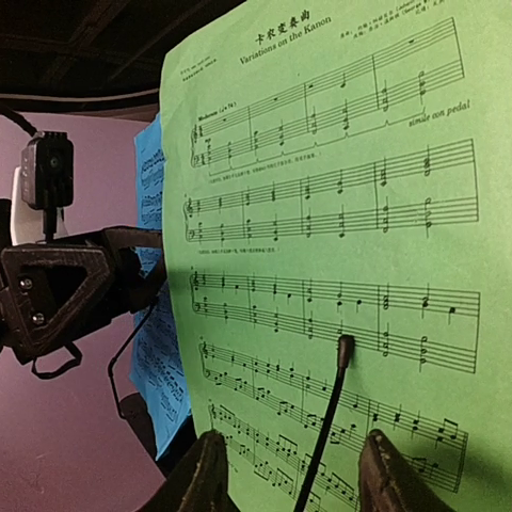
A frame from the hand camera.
Relative to the end effector, the thin black page-holder rod falls on the right.
For the tool tip to get to the green sheet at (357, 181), move it 0.02 m to the right, 0.06 m up and 0.06 m forward.
Along the tool axis, the thin black page-holder rod sits beyond the tool tip by 0.04 m.
